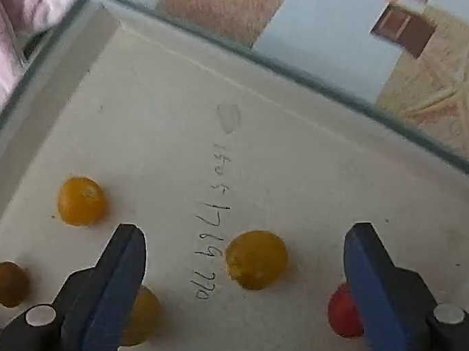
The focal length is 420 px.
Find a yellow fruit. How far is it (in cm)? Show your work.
Location: (254, 253)
Edges: (230, 275), (282, 241)
Apparent size = √((282 − 230)² + (275 − 241)²) = 62 px
Real size ≈ 2.2 cm
Depth = focal length × real size / apparent size = 420 × 2.2 / 62 = 14.9 cm
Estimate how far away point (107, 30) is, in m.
0.21
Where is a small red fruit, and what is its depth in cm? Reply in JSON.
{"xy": [346, 324], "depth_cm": 12.5}
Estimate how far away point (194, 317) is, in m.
0.15
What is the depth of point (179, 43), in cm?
18.5
